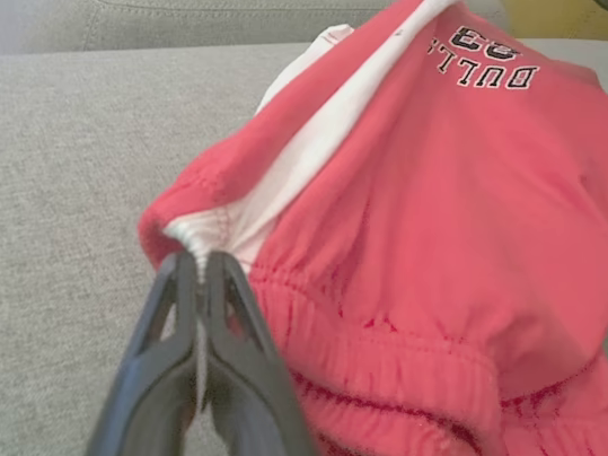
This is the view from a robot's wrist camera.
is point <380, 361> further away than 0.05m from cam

Yep.

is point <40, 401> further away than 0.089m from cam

Yep.

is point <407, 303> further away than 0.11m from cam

Yep.

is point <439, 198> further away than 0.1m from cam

Yep.

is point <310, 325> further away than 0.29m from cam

Nope.

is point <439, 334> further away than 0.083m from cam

Yep.

